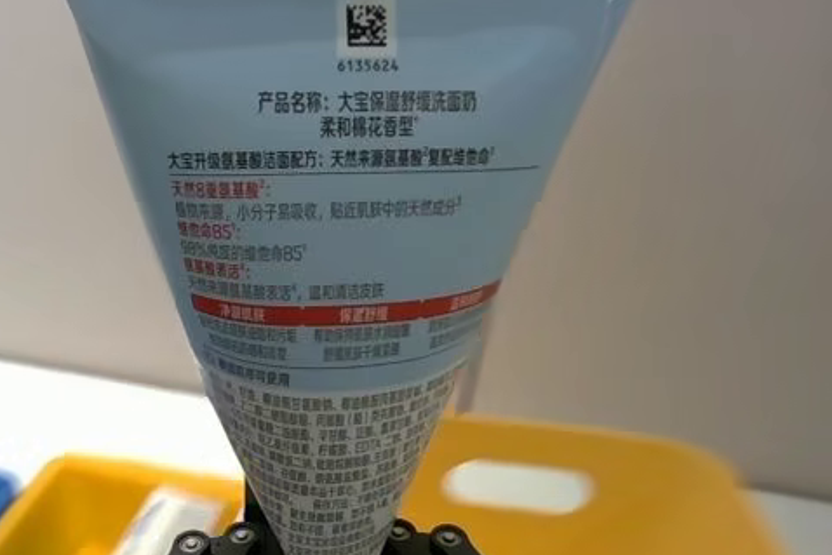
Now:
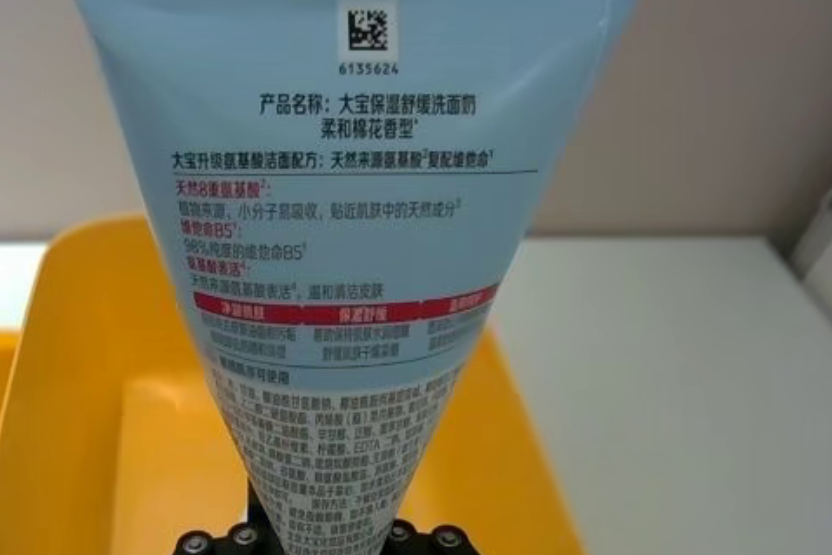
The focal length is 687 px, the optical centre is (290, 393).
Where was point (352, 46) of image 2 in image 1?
moved
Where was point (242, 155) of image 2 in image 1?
moved
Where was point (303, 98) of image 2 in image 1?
moved
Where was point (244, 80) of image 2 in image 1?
moved
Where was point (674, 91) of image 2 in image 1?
out of view
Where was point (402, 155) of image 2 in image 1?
moved
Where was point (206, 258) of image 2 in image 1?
on the gripper
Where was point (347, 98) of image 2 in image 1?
moved
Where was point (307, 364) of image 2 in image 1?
moved
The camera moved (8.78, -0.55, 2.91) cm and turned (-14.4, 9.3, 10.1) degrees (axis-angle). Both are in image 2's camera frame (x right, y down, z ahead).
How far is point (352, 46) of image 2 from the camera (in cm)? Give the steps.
Match in image 1: it moved, so can't triangulate
Depth ≈ 8.2 cm
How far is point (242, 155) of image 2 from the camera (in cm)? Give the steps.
Match in image 1: it moved, so can't triangulate
Depth ≈ 8.7 cm
